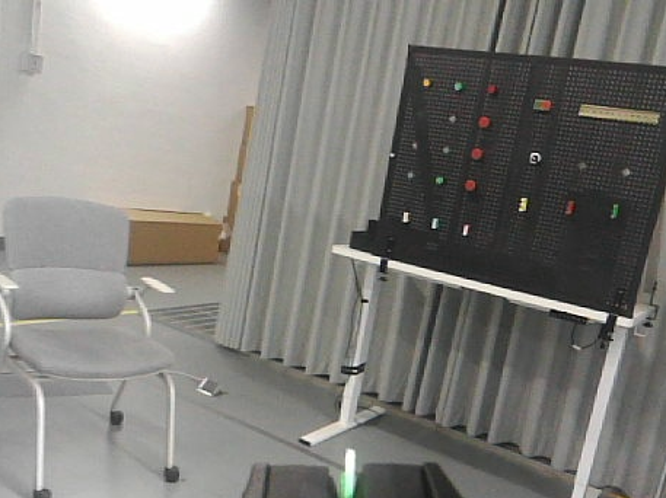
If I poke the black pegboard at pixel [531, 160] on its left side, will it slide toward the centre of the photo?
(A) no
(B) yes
A
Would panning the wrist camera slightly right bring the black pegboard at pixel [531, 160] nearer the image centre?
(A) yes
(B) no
A
